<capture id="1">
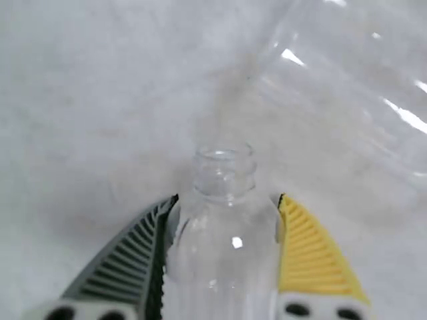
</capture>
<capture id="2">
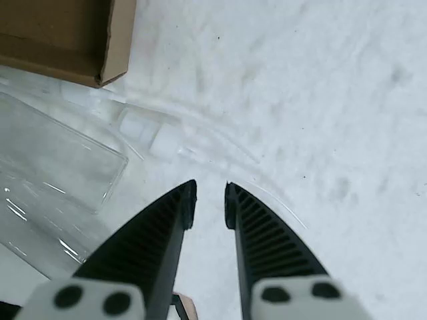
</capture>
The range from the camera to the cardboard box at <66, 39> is 17.4 centimeters.
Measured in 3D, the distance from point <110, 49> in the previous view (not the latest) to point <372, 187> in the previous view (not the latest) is 12.0 centimeters.
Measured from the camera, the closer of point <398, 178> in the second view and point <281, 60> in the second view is point <281, 60> in the second view.
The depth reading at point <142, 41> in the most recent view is 17.7 centimeters.
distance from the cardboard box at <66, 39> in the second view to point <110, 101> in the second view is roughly 4.1 centimeters
